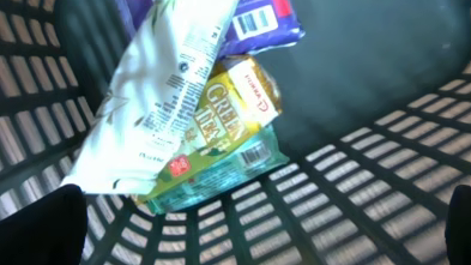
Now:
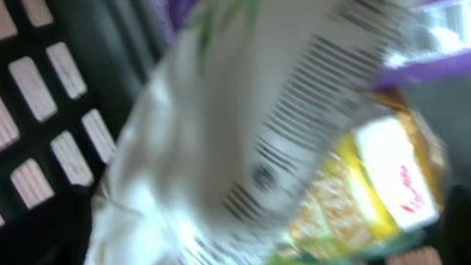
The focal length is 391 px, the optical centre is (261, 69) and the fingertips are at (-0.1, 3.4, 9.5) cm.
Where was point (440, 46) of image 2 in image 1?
[259, 28]
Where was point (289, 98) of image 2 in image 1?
[192, 33]
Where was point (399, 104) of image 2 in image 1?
[248, 56]
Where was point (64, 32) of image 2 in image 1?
[65, 53]
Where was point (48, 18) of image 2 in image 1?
[58, 43]
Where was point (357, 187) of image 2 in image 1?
[235, 101]
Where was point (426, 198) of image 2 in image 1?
[269, 102]
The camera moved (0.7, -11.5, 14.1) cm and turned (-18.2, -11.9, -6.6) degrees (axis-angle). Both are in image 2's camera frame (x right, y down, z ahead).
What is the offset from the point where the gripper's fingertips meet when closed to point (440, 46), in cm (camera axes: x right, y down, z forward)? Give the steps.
Match in image 1: (259, 28)
Lens distortion: small
With the camera's turn undone = (259, 28) rotated by (18.2, 11.9, 6.6) degrees = (359, -104)
Shift in y = -104 − 46 = -150 px
Pixels from centre = -104 − 69 = -173 px
Depth = (focal length × move down − pixels from centre × move ahead) ÷ shift = (391 × (-11.5) − (-173) × 14.1) ÷ (-150) = (-4496.5 − (-2439.3)) ÷ (-150) = -2057.2 ÷ (-150) = 13.7 cm
Right of the camera = (x − centre x) × depth ÷ focal length = (440 − 261) × 13.7 ÷ 391 = 6.3 cm
Down from the camera = (y − centre y) × depth ÷ focal length = (46 − 69) × 13.7 ÷ 391 = -0.8 cm
Offset = (right, down, depth) − fingertips = (6.3, -0.8, 13.7) − (-0.1, 3.4, 9.5) = (6.4, -4.2, 4.2) cm
Between the fingers? no
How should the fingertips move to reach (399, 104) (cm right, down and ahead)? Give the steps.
Match in image 1: (248, 56)
Lens distortion: small
With the camera's turn undone = (248, 56) rotated by (18.2, 11.9, 6.6) degrees = (342, -72)
Shift in y = -72 − 104 = -176 px
Pixels from centre = -72 − 69 = -141 px
Depth = (focal length × move down − pixels from centre × move ahead) ÷ shift = (391 × (-11.5) − (-141) × 14.1) ÷ (-176) = (-4496.5 − (-1988.1)) ÷ (-176) = -2508.4 ÷ (-176) = 14.3 cm
Right of the camera = (x − centre x) × depth ÷ focal length = (399 − 261) × 14.3 ÷ 391 = 5.0 cm
Down from the camera = (y − centre y) × depth ÷ focal length = (104 − 69) × 14.3 ÷ 391 = 1.3 cm
Offset = (right, down, depth) − fingertips = (5.0, 1.3, 14.3) − (-0.1, 3.4, 9.5) = (5.1, -2.1, 4.8) cm
Between the fingers? no
